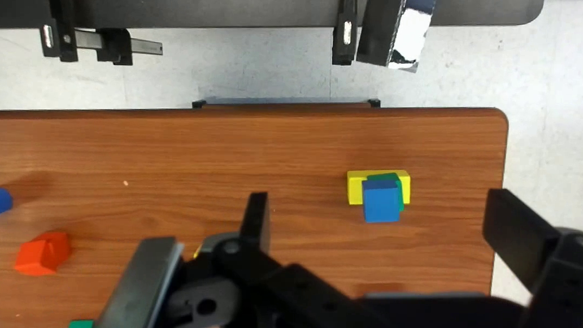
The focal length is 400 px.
- lens-to-spot at (368, 69) distance: 1.122 meters
- depth to the spot at (352, 274): 0.445 meters
- nearest pick (the blue block at (382, 202), the spot at (315, 97)): the blue block at (382, 202)
